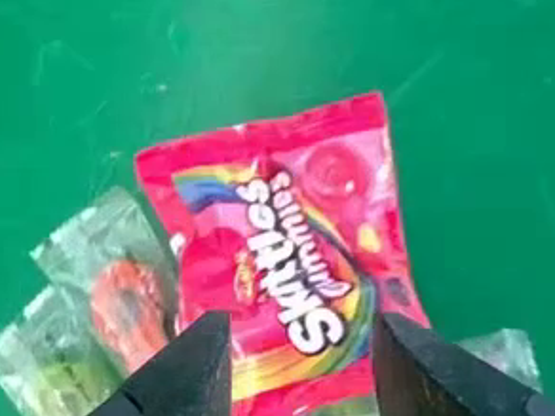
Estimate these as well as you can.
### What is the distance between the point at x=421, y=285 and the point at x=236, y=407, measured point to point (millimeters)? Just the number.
68

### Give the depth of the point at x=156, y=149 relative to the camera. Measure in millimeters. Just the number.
189

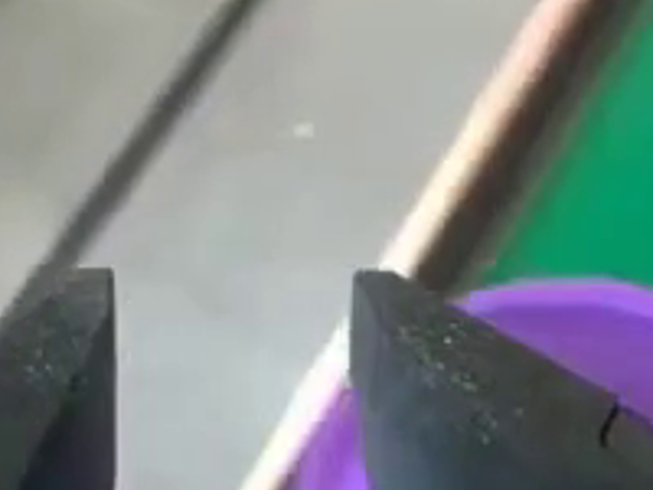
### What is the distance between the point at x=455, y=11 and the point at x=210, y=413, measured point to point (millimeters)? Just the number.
735

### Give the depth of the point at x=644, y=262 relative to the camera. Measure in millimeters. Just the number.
504

